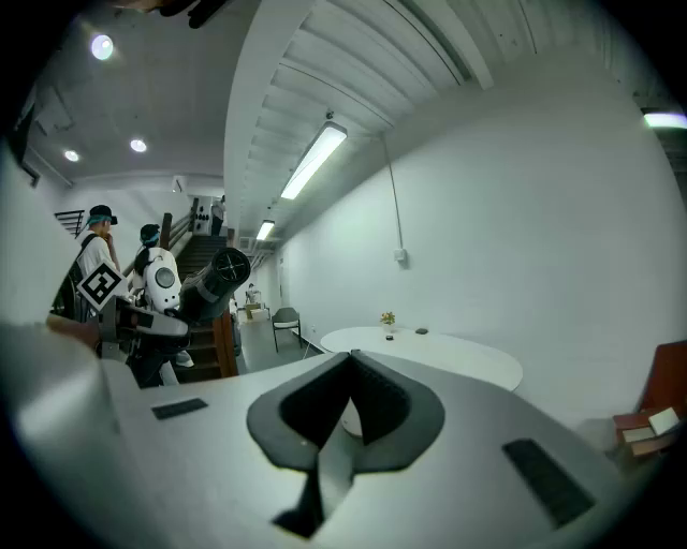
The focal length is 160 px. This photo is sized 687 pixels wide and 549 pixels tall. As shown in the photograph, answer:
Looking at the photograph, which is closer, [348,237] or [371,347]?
[371,347]

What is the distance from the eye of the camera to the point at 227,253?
0.510 ft

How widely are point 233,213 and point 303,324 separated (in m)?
2.255

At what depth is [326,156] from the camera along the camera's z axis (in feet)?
3.902

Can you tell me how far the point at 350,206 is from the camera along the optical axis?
1.713 m

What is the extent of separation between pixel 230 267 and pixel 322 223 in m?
2.173

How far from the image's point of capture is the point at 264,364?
2.045m

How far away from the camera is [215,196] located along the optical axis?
4.675 m

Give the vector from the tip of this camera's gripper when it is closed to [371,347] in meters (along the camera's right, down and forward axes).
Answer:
(0.158, 0.395, 0.808)

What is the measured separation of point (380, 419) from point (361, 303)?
154.8 centimetres

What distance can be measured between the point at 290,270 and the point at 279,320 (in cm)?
118.5

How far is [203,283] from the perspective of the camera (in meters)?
0.160

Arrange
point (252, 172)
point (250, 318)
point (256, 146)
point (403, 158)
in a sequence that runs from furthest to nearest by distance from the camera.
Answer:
1. point (250, 318)
2. point (252, 172)
3. point (256, 146)
4. point (403, 158)

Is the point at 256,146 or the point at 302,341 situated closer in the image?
the point at 256,146

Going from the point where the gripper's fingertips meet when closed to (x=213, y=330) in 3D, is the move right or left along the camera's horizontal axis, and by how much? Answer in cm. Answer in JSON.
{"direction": "left", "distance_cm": 116.5}

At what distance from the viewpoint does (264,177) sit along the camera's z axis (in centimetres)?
181.6

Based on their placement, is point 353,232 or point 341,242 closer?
point 353,232

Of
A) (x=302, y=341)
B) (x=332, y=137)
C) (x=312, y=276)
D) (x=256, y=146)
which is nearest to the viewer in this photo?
(x=332, y=137)

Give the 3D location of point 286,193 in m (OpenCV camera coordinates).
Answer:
(-0.694, -0.914, 1.694)

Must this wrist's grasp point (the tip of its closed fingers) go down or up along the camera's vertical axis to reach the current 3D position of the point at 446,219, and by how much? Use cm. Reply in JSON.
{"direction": "up", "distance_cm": 40.1}

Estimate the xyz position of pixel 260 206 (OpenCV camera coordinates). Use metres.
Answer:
(-1.514, -1.172, 2.542)

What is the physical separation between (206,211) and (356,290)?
273.00 inches

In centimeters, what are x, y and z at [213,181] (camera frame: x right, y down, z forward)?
(-423.4, -290.2, 389.0)

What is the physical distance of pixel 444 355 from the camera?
682 millimetres

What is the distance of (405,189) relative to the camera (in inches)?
45.68

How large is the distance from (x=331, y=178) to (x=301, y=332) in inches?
106.49

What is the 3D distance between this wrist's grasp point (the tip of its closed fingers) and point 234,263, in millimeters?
144
